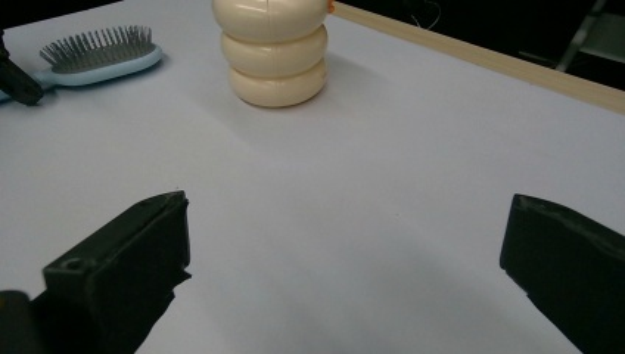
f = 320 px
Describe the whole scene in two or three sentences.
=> A white tabletop is seen from between two black gripper jaws. A cream-coloured object made of stacked rounded rings stands near the far side, and a light blue hairbrush lies to its left. Beyond the table's wooden edge, the background is mostly dark.
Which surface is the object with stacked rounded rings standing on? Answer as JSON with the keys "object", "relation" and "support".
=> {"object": "ringed object", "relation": "on", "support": "white tabletop"}
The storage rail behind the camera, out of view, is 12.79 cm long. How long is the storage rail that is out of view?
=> 12.79 cm
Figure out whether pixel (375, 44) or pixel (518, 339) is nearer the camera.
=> Pixel (518, 339) is nearer the lens.
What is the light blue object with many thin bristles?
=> A hairbrush
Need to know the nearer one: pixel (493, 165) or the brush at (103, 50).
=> The closer one is pixel (493, 165).
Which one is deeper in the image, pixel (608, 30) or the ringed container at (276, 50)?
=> Pixel (608, 30) is further.
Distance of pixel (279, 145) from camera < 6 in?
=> No
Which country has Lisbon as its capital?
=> Portugal
